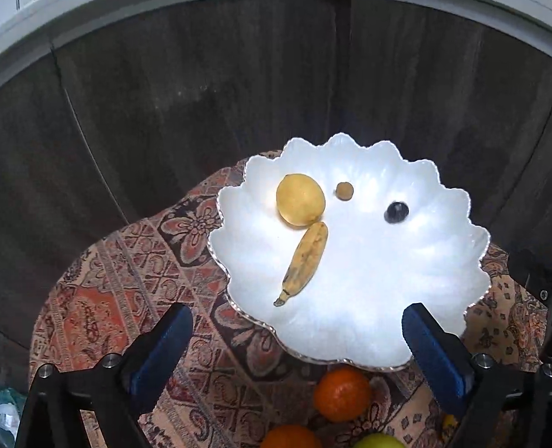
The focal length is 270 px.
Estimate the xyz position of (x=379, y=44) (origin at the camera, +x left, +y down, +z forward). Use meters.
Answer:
(-0.159, -0.292, 0.334)

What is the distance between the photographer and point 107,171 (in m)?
0.324

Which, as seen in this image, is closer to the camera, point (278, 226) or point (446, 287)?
point (446, 287)

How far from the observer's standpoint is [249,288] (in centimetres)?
23.1

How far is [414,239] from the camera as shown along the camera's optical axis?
0.291 m

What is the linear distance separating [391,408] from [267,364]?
12.2 centimetres

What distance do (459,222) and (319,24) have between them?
396 mm

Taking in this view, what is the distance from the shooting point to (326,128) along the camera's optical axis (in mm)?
556

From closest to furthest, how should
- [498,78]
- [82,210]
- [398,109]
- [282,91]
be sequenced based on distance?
[498,78] → [82,210] → [398,109] → [282,91]

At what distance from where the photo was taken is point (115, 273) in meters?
0.289

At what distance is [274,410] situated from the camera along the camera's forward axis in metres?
0.190

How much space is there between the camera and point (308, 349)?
0.177 meters

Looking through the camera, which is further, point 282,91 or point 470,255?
point 282,91

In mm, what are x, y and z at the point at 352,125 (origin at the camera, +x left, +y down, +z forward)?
(-148, -195, 486)

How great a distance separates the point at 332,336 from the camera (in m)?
0.221

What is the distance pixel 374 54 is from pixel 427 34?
108 millimetres

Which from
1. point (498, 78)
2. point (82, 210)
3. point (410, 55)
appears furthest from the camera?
point (82, 210)

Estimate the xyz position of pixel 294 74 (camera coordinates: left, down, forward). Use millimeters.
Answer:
(-27, -264, 418)

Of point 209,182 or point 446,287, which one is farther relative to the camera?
point 209,182

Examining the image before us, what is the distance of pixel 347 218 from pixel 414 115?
21.4 cm

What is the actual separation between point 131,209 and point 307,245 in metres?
0.297

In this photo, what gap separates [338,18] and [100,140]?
17.14 inches

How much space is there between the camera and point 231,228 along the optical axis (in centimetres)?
26.5
